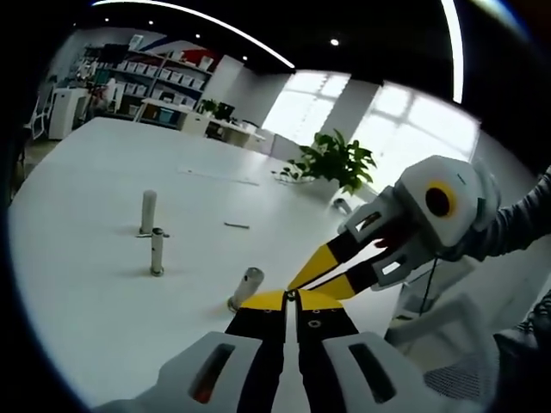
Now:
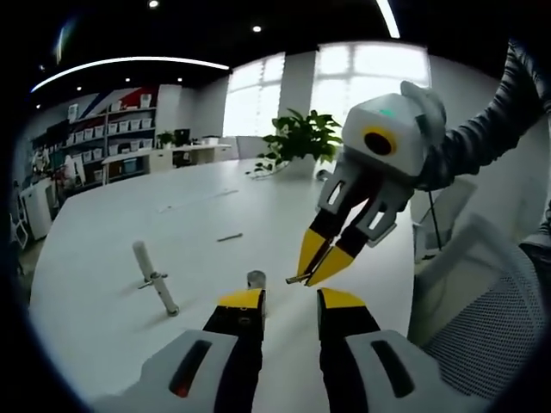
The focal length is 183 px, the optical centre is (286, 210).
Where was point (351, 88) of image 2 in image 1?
[398, 133]
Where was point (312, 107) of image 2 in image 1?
[355, 136]
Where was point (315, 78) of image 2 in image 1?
[368, 111]
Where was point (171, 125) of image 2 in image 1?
[219, 96]
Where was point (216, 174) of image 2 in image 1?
[243, 160]
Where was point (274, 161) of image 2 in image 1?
[301, 172]
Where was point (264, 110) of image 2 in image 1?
[310, 120]
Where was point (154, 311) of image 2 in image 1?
[139, 264]
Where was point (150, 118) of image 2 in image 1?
[202, 81]
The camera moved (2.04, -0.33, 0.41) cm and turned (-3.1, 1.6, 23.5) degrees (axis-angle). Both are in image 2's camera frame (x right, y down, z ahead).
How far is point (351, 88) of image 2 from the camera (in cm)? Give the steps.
In image 1: (398, 133)
Lens distortion: too large to triangulate
Estimated depth ~ 215.1 cm
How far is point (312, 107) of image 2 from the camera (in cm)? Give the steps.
In image 1: (355, 136)
Lens distortion: too large to triangulate
Estimated depth ~ 255.1 cm
